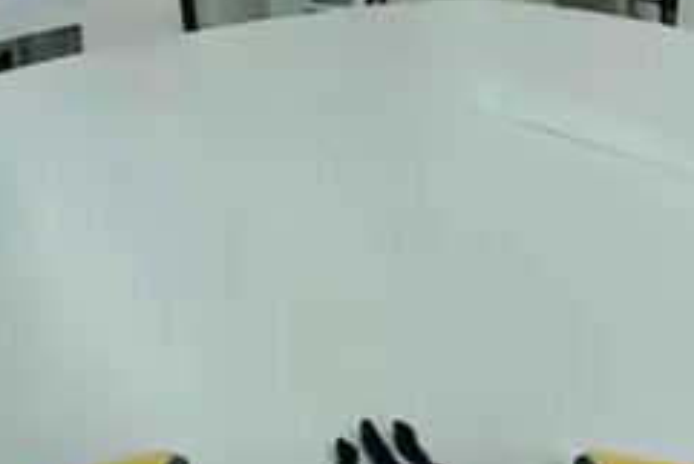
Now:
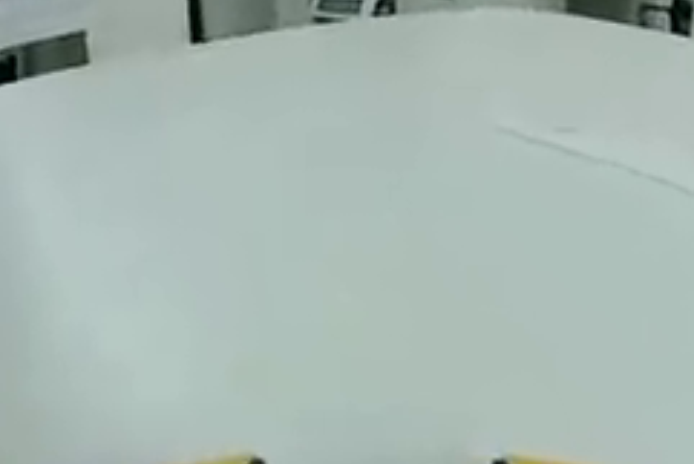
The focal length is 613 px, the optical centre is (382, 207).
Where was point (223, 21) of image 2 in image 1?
[216, 13]
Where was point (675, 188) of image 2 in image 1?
[611, 160]
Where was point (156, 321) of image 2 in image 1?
[141, 263]
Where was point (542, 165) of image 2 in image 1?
[490, 140]
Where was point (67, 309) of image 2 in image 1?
[67, 256]
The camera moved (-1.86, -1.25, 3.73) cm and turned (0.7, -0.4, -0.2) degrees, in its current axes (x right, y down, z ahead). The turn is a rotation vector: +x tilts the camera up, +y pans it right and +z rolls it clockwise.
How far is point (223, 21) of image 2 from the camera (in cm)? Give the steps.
In image 1: (216, 13)
Lens distortion: too large to triangulate
Estimated depth ≈ 436.2 cm
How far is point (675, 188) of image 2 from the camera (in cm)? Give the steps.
In image 1: (611, 160)
Lens distortion: too large to triangulate
Estimated depth ≈ 28.6 cm
